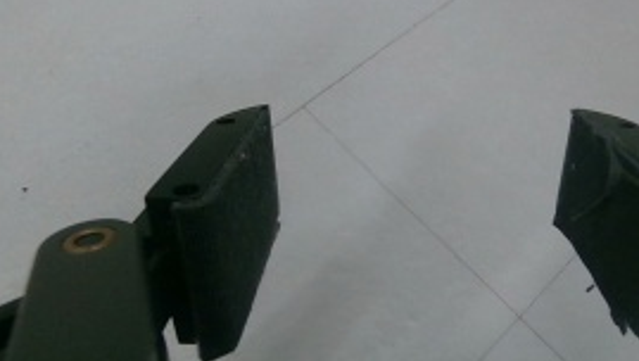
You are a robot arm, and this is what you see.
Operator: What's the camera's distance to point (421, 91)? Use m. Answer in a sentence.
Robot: Relative to the camera, point (421, 91) sits at a depth of 0.171 meters.
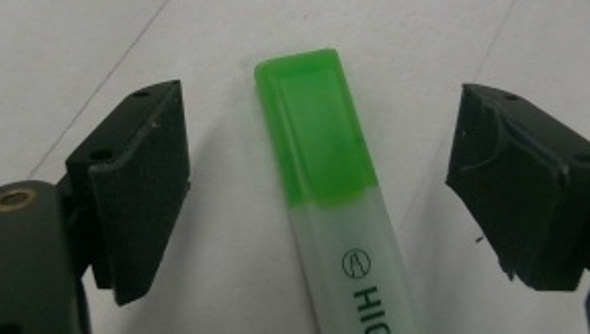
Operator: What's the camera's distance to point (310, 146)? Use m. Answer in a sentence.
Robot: Relative to the camera, point (310, 146) sits at a depth of 0.111 meters.
